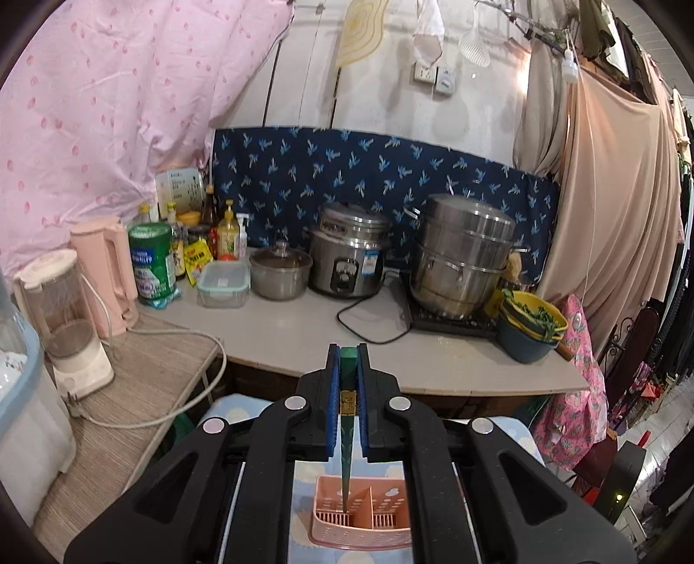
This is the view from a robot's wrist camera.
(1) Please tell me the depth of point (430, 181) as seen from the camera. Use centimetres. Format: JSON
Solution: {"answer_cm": 88.9}
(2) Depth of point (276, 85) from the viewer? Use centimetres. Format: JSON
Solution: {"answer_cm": 85.8}
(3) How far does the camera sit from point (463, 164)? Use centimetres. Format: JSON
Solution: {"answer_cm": 85.2}
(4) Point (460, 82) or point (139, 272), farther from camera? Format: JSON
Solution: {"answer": "point (460, 82)"}
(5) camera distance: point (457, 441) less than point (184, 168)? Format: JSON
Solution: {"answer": true}
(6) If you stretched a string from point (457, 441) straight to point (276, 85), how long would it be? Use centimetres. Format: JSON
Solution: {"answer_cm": 121.4}
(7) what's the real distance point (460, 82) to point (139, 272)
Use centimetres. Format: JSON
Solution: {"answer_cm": 131.8}
